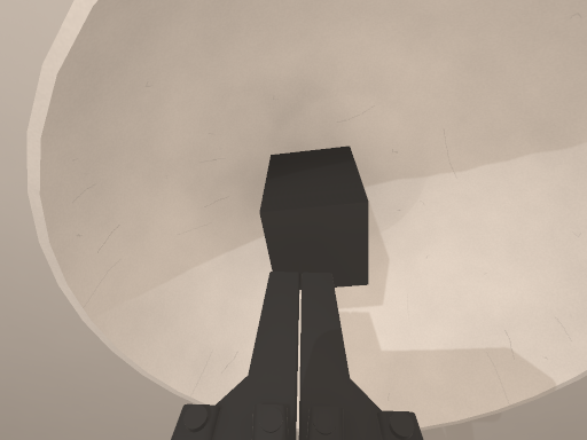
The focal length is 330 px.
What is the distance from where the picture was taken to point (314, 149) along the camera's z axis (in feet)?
0.513

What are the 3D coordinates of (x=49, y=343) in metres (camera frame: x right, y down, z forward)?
(-0.187, 0.095, 0.252)

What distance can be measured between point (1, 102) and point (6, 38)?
0.030 m

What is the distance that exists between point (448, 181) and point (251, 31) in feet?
0.372

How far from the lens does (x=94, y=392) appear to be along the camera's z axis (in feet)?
0.953

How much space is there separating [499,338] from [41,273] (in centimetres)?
26.5

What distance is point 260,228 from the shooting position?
7.03 inches

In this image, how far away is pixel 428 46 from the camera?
12.1 centimetres

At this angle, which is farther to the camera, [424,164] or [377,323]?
[377,323]

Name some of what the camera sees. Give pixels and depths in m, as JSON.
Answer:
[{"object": "bowl", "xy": [425, 143], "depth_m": 0.154}, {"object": "block", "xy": [317, 215], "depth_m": 0.115}]

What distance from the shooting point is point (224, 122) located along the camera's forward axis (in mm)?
139

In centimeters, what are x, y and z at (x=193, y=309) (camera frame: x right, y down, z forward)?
(-4.8, 4.3, 15.8)

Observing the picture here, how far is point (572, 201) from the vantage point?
0.423ft

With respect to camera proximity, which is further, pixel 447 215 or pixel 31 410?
pixel 31 410

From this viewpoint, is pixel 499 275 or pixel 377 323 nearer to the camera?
pixel 499 275

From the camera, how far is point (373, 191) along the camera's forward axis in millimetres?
169

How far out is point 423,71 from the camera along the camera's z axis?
132 mm

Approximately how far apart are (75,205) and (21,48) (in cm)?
9.1
